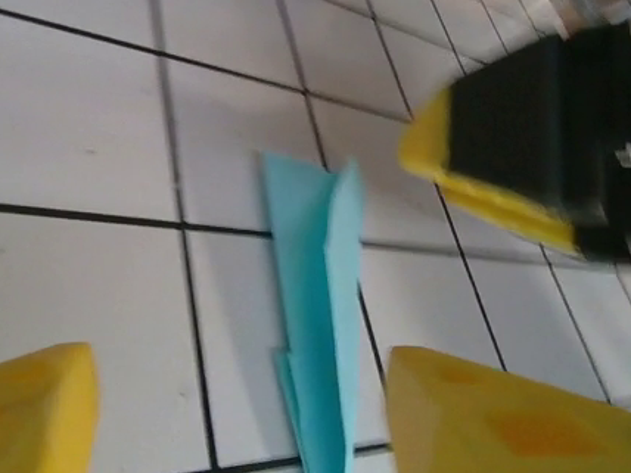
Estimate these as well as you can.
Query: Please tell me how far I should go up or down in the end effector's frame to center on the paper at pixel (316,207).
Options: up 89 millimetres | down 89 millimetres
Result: down 89 millimetres
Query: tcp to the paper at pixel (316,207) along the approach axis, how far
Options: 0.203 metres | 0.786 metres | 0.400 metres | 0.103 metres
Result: 0.203 metres
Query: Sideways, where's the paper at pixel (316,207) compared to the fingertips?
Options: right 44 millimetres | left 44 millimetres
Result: right 44 millimetres
